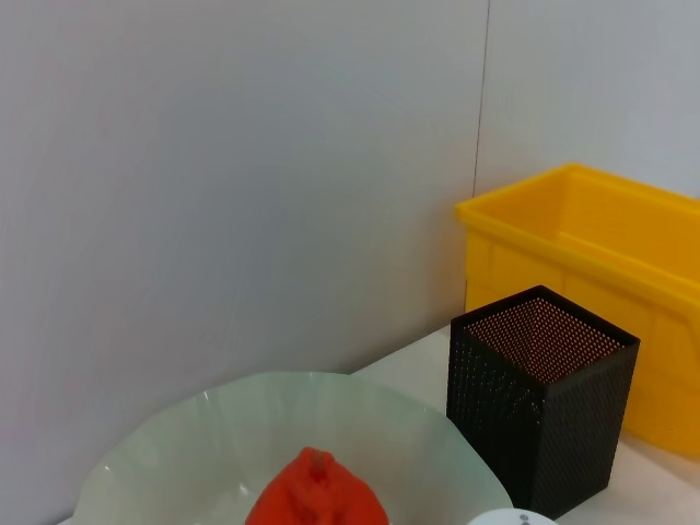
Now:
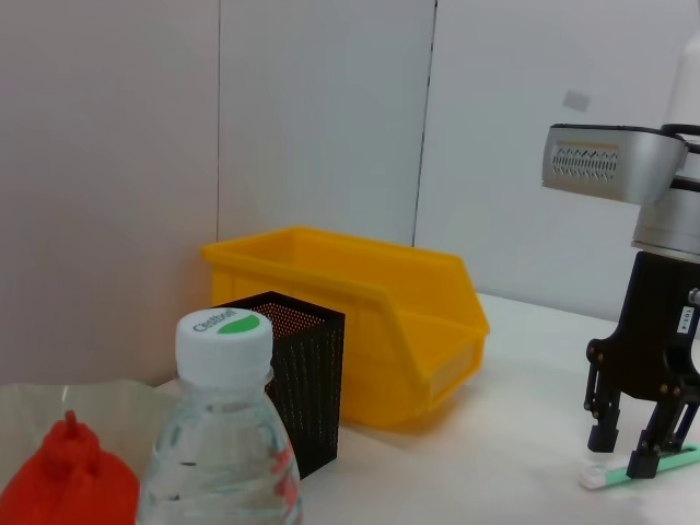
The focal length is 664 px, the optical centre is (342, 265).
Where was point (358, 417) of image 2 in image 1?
[634, 428]
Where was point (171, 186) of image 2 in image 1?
[426, 134]
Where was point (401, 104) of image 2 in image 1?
out of view
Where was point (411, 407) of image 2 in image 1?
out of view
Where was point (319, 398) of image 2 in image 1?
[595, 435]
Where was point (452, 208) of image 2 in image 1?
out of view
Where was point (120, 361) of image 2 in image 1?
[367, 323]
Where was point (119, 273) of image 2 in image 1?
[368, 237]
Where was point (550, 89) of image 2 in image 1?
out of view
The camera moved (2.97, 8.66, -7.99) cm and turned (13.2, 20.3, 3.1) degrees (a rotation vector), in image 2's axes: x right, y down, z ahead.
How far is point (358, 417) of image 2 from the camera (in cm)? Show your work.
Same point in image 1: (634, 428)
Lens distortion: small
With the camera's turn undone = (634, 428) rotated by (-13.2, -20.3, -3.1) degrees = (406, 571)
Disparity in y = 571 - 417 = 154 px
Pixels from centre = 571 - 265 = 306 px
Depth = (focal length · move down - pixels from centre · move ahead) / disparity = (664 · 8.66 - 306 · (-7.99)) / 154 = (5750.24 - (-2444.94)) / 154 = 8195.18 / 154 = 53.2 cm
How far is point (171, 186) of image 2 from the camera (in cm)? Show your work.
Same point in image 1: (426, 134)
Lens distortion: small
With the camera's turn undone = (426, 134) rotated by (-13.2, -20.3, -3.1) degrees = (184, 291)
Disparity in y = 291 - 186 = 105 px
Pixels from centre = 291 - 265 = 26 px
Depth = (focal length · move down - pixels from centre · move ahead) / disparity = (664 · 8.66 - 26 · (-7.99)) / 105 = (5750.24 - (-207.74)) / 105 = 5957.98 / 105 = 56.7 cm
